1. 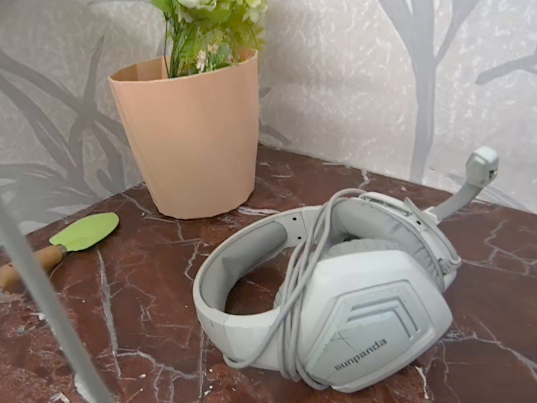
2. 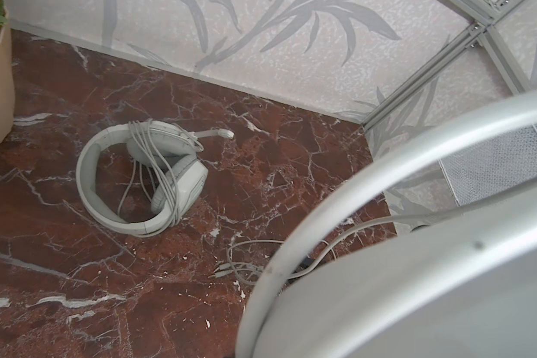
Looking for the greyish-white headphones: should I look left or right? left
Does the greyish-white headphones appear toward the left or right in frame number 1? right
